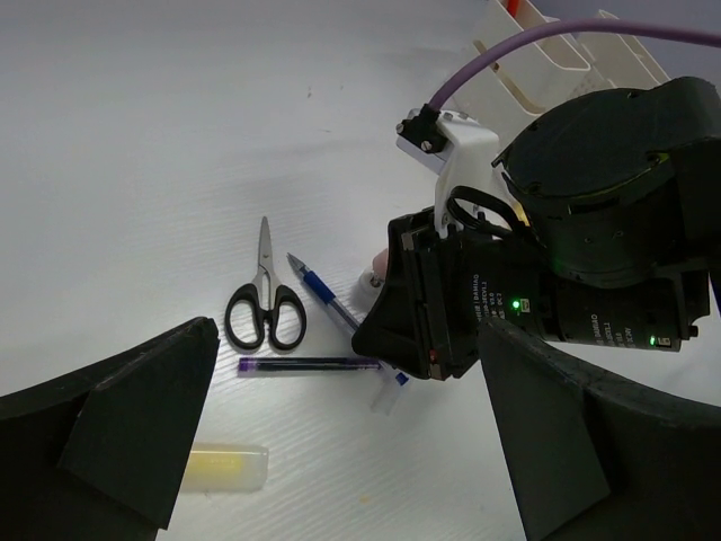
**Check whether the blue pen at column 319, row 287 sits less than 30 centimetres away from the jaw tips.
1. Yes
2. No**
1

